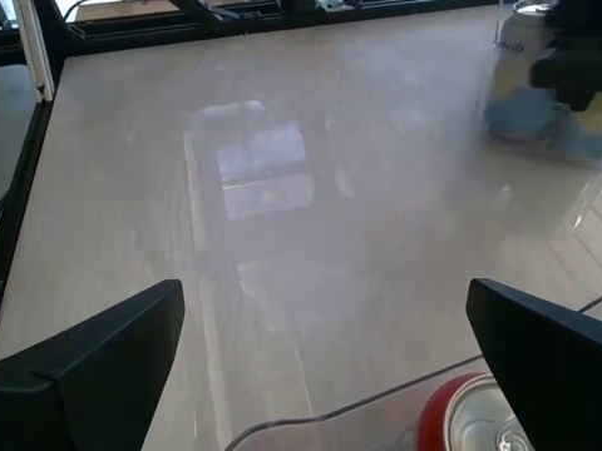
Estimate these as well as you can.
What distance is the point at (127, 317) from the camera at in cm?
8.0 cm
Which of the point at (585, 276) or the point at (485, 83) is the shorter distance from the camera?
the point at (585, 276)
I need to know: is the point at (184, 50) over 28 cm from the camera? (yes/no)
yes
